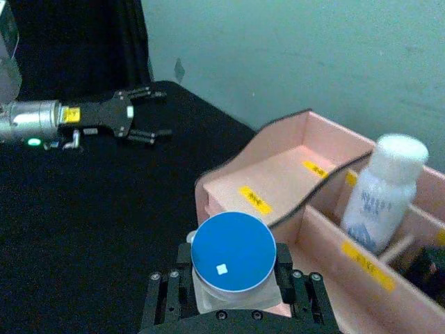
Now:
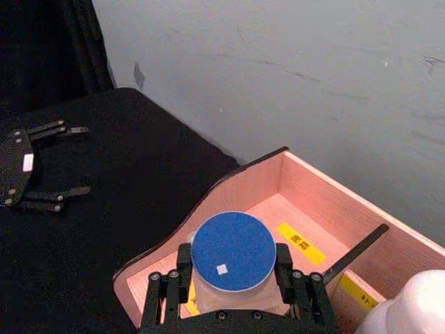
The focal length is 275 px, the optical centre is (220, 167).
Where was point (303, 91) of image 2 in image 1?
[322, 74]
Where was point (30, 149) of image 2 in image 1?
[130, 104]
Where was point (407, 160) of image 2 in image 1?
[395, 119]
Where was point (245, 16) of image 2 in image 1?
[280, 20]
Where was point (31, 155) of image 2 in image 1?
[132, 109]
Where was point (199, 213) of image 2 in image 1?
[251, 147]
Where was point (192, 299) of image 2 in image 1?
[249, 195]
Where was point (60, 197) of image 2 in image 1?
[152, 135]
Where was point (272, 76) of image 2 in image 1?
[299, 65]
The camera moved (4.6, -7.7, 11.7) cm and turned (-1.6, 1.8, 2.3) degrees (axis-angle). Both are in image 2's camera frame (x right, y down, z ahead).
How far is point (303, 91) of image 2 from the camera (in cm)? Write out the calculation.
Match in image 1: (322, 74)
Lens distortion: small
With the camera's turn undone = (322, 74) rotated by (1.6, -1.8, -2.3) degrees = (309, 63)
Shift in y = 63 - 91 = -28 px
Pixels from centre = 63 - 167 = -104 px
Depth = (focal length * move down - pixels from centre * move ahead) / shift = (275 * (-7.7) - (-104) * 11.7) / (-28) = (-2117.5 - (-1216.8)) / (-28) = -900.7 / (-28) = 32.2 cm
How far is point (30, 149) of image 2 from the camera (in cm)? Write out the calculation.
Match in image 1: (130, 104)
Lens distortion: small
With the camera's turn undone = (130, 104) rotated by (1.6, -1.8, -2.3) degrees = (117, 99)
Shift in x = 117 - 30 = 87 px
Pixels from centre = 117 - 220 = -103 px
Depth = (focal length * move right - pixels from centre * move ahead) / shift = (275 * 4.6 - (-103) * 11.7) / 87 = (1265 - (-1205.1)) / 87 = 2470.1 / 87 = 28.4 cm
